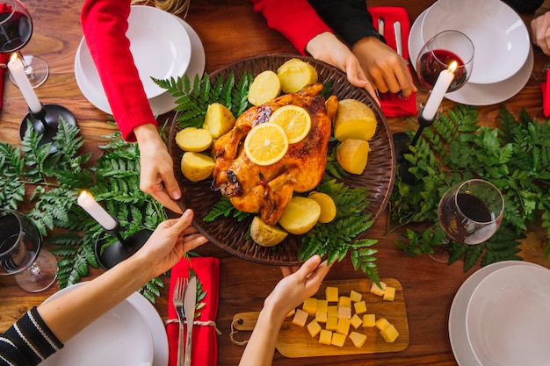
Input: What depth does the camera see the red napkin at <389, 18> at? Roughly is fine.
Output: 53 inches
Input: What depth does the camera see the surface at <500, 57> at? Roughly is fine.
Output: 52 inches
Input: What depth does the camera see the black candle holder at <405, 148> at? Roughly is fine.
Output: 49 inches
Input: What depth does the camera see the white ceramic dish at <155, 103> at? Roughly is fine.
Output: 49 inches
